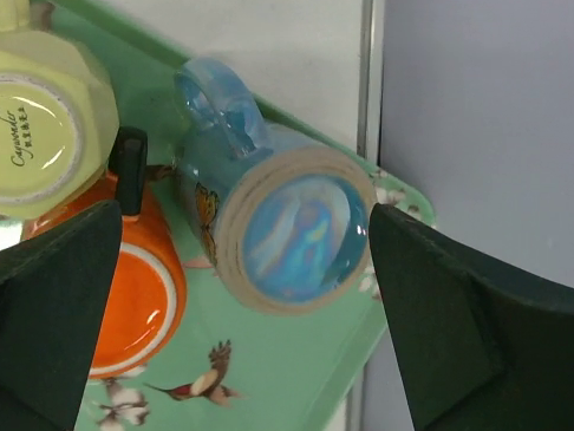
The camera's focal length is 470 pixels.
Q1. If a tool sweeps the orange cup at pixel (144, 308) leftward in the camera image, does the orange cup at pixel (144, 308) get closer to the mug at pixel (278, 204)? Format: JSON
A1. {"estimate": "no"}

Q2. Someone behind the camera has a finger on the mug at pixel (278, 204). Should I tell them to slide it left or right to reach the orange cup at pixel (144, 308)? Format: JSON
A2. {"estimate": "left"}

